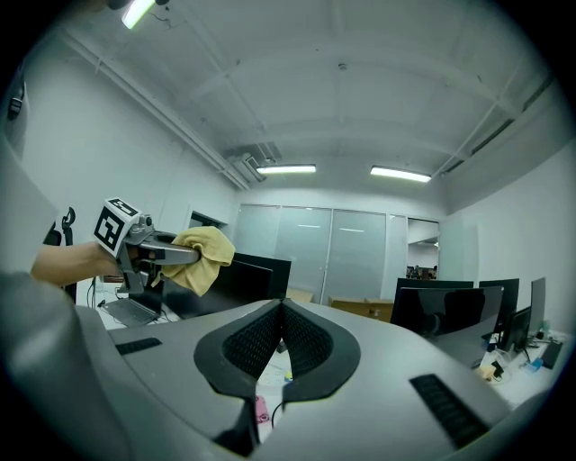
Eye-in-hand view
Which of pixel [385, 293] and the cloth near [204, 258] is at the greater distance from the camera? It would be pixel [385, 293].
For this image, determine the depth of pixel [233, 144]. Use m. Somewhere near 2.74 m.
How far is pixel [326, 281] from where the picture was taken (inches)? 103 in or so.
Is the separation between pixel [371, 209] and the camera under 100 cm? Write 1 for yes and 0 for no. 0
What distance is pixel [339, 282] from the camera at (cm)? It's about 255 cm away.
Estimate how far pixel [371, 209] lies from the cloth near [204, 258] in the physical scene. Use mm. My estimate is 3154 mm.
